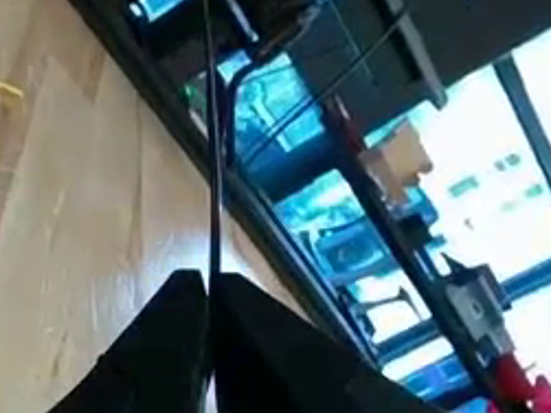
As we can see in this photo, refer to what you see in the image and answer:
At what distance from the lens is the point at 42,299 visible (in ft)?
0.775

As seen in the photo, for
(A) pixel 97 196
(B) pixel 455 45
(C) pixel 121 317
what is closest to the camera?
(C) pixel 121 317

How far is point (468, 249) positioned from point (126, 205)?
10.977 ft

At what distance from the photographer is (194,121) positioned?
22.00 inches

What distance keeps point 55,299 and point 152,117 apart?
28.7 cm

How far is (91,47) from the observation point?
46.3 cm

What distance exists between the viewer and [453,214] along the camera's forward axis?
11.314 feet

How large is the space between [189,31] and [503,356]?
2.835 m

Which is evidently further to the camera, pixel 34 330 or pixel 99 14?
pixel 99 14

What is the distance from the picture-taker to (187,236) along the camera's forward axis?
0.438 m

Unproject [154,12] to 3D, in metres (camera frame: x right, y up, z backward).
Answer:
(-0.093, 0.149, -0.530)

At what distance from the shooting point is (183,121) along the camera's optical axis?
54.6 cm

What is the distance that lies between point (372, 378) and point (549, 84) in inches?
141.39

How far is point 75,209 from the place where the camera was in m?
0.302

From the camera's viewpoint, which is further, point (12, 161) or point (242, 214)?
point (242, 214)

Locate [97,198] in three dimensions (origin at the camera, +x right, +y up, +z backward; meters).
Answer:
(-0.086, 0.004, -0.331)

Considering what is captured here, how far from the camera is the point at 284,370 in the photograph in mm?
73
